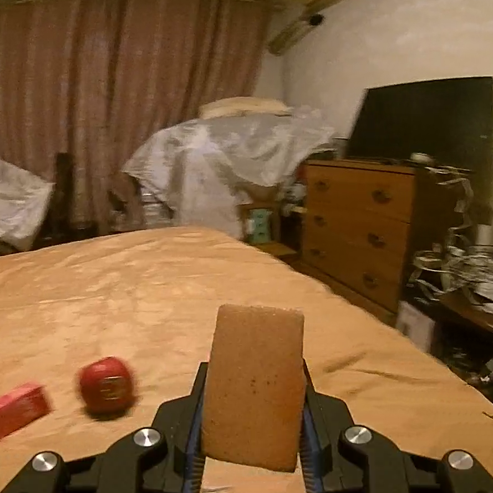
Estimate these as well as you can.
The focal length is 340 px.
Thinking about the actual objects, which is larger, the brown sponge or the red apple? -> red apple
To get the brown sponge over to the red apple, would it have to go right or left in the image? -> left
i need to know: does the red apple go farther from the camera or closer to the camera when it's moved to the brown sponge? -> closer
